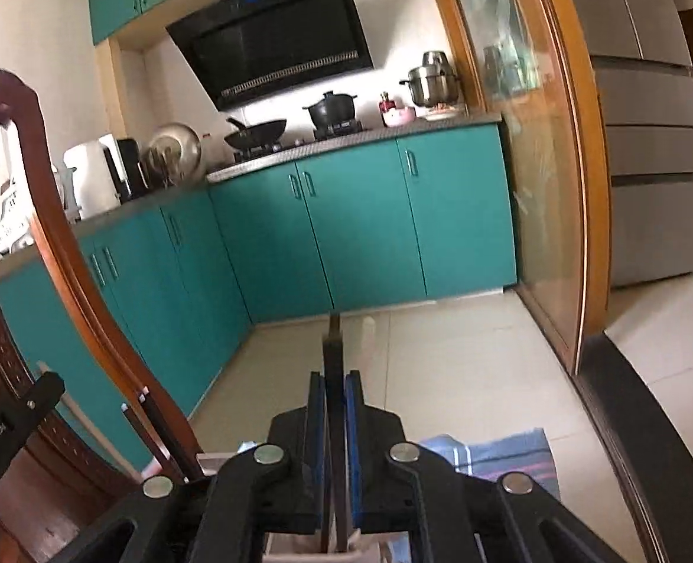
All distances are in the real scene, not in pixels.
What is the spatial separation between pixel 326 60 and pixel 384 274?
1.105 meters

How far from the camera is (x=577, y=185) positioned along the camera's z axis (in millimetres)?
748

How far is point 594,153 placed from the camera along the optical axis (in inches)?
33.17

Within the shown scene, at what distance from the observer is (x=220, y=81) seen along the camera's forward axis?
5.348ft

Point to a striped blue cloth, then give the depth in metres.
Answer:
[495, 454], 0.324 metres

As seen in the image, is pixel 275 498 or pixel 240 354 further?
pixel 240 354

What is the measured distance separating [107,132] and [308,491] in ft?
6.555

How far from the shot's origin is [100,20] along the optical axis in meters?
1.232

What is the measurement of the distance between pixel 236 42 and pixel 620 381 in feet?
6.922

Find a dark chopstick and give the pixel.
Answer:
(334, 415)

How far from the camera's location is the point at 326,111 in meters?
1.529

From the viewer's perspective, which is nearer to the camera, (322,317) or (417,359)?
(417,359)

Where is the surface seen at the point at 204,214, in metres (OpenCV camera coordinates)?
(-0.602, -0.290, 1.454)

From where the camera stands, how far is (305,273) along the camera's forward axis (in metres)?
1.596

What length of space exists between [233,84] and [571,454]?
2093 mm

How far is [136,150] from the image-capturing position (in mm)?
1295

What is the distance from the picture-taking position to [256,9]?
51.67 inches

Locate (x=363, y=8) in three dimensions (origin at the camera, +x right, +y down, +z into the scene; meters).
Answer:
(0.101, -1.456, 1.543)

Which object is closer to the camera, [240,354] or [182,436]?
[182,436]
